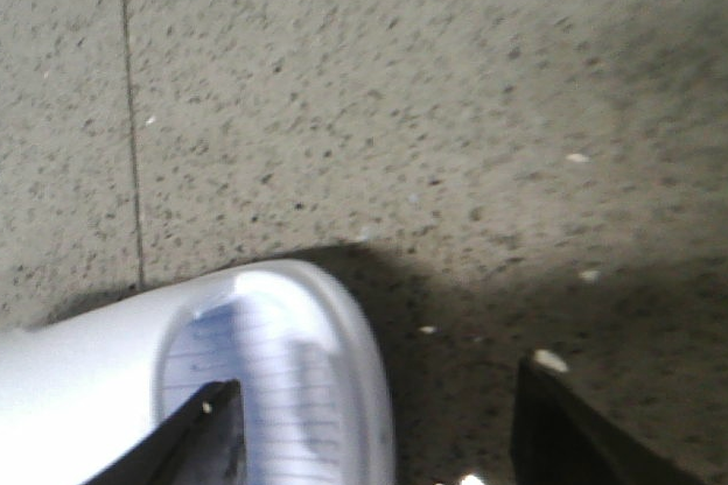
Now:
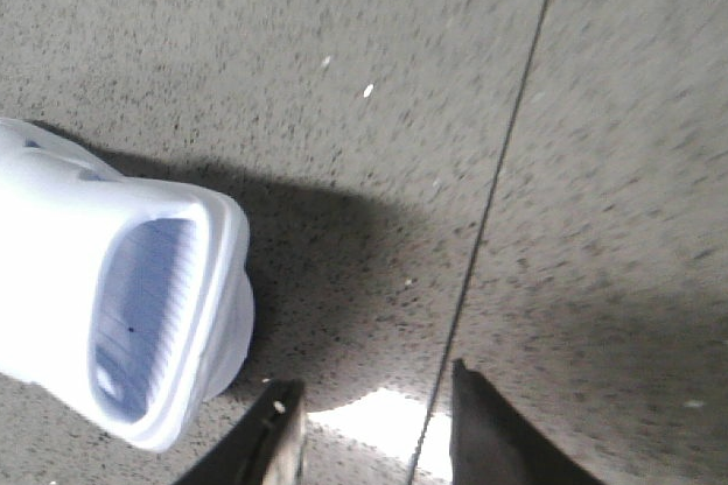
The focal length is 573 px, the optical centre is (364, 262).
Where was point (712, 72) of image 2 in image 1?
[301, 26]
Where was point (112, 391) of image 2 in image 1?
out of view
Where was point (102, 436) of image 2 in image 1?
out of view
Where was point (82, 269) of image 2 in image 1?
out of view
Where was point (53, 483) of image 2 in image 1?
out of view
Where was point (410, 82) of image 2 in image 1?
[31, 145]
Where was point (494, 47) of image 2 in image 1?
[96, 77]
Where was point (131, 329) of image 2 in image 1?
out of view
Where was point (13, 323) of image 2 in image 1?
out of view
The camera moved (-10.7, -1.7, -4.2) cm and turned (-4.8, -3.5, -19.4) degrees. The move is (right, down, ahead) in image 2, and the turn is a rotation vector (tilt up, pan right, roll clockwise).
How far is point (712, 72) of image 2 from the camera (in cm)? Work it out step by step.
Match in image 1: (301, 26)
Lens distortion: small
With the camera's turn undone = (301, 26) rotated by (4.8, 3.5, 19.4) degrees = (427, -33)
Disparity in x = 427 - 712 = -285 px
Pixels from centre = 427 - 364 = 63 px
Depth = (focal length × move right - pixels from centre × move ahead) / disparity = (573 × (-10.7) - 63 × (-4.2)) / (-285) = (-6131.1 - (-264.6)) / (-285) = -5866.5 / (-285) = 20.6 cm
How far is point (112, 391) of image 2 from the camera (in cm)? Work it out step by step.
Match in image 1: out of view, so can't triangulate
Depth ≈ 20.2 cm
